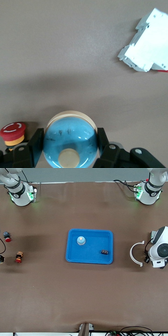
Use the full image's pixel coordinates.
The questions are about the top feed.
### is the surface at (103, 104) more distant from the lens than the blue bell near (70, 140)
yes

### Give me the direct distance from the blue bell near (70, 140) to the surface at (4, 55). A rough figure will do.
Roughly 177mm in a straight line.

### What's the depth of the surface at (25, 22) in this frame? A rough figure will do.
About 209mm.

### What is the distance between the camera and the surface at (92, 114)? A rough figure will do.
About 235mm.

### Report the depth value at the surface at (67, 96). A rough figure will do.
Estimated at 228mm.

